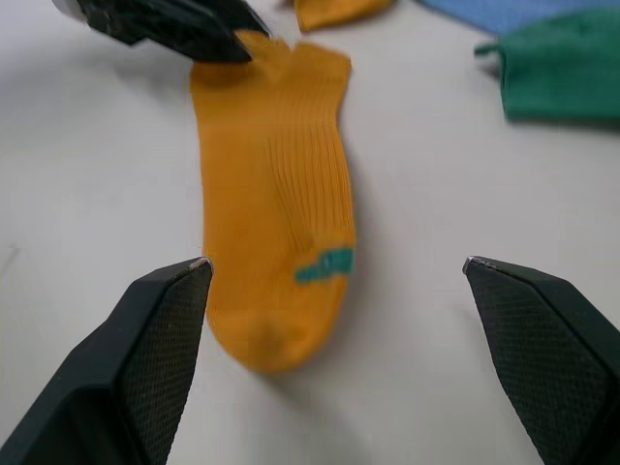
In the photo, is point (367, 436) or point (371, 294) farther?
point (371, 294)

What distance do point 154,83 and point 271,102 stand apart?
3.48 inches

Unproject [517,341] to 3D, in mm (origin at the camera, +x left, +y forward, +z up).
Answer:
(-43, 79, -23)

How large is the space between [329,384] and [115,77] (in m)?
0.24

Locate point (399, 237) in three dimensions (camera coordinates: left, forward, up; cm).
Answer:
(-3.6, 15.6, -0.3)

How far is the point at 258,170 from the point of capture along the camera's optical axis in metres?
0.17

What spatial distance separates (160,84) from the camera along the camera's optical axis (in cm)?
24.2

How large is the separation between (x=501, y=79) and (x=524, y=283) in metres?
0.16

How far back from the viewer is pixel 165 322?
0.230 ft

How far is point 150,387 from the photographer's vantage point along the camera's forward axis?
6.4 cm

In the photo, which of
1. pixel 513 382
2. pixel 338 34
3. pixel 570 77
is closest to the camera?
pixel 513 382

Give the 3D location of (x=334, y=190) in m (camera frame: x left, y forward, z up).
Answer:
(-0.010, 0.158, 0.017)

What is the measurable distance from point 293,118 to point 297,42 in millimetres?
80

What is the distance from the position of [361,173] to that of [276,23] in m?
0.16

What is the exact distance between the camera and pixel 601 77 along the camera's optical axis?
0.596ft

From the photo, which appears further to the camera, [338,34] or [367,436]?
[338,34]

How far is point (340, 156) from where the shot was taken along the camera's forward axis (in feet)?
0.56

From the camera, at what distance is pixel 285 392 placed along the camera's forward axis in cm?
12.5

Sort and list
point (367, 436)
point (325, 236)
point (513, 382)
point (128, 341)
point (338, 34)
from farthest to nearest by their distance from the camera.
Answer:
point (338, 34) > point (325, 236) > point (367, 436) > point (513, 382) > point (128, 341)

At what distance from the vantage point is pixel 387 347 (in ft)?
0.42

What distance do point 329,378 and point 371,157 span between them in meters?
0.11

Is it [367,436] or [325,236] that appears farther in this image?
[325,236]

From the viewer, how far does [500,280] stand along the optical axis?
0.09 metres
